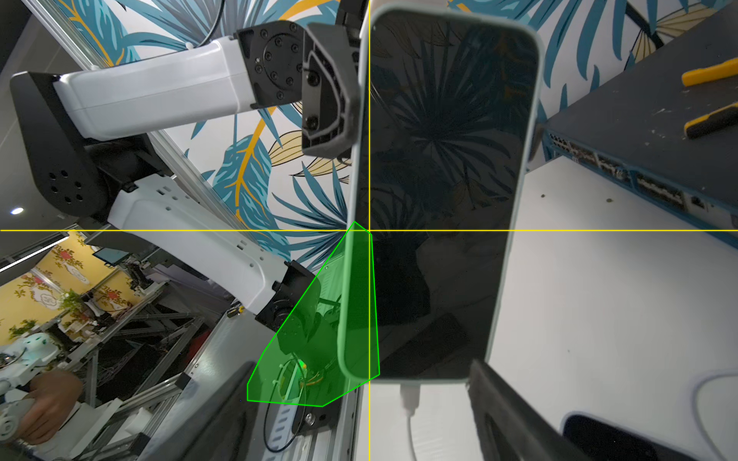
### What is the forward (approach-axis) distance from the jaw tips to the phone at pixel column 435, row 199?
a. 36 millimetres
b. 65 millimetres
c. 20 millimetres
a

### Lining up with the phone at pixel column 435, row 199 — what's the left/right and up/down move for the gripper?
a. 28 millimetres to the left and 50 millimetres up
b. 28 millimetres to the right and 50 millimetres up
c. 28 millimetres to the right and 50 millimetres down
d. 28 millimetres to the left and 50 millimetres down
b

